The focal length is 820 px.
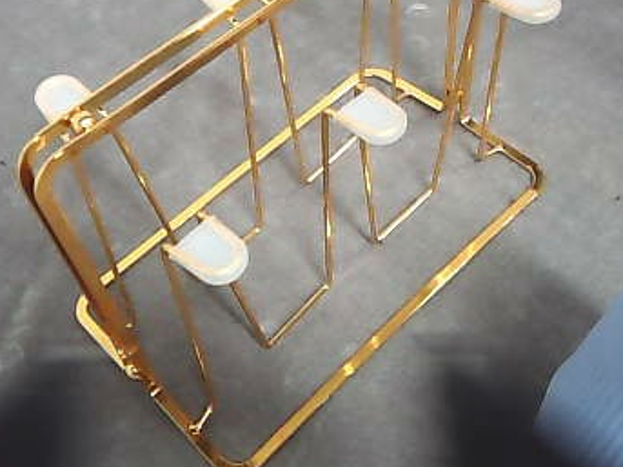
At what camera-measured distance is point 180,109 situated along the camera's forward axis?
494 millimetres

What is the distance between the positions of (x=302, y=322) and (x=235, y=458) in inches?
2.88

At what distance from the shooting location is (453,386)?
1.299 ft

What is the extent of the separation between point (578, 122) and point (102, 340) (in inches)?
11.23

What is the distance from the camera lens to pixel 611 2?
0.519 metres

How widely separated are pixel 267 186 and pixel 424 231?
90 mm

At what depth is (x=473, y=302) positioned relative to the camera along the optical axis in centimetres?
41.7

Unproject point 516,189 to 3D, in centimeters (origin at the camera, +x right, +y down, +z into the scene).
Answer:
(11.0, -2.4, 45.1)

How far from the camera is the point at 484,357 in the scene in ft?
1.320

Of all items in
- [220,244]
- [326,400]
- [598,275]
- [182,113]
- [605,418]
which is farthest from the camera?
[182,113]

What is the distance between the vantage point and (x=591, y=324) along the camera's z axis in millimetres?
408

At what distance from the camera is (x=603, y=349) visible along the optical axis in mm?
294

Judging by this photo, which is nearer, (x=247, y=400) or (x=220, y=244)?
(x=220, y=244)

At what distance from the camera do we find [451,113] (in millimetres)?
433

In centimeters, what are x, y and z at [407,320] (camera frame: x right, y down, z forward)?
(4.7, 4.2, 41.4)

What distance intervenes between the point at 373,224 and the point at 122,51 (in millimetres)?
213

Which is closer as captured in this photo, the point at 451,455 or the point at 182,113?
the point at 451,455

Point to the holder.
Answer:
(260, 37)
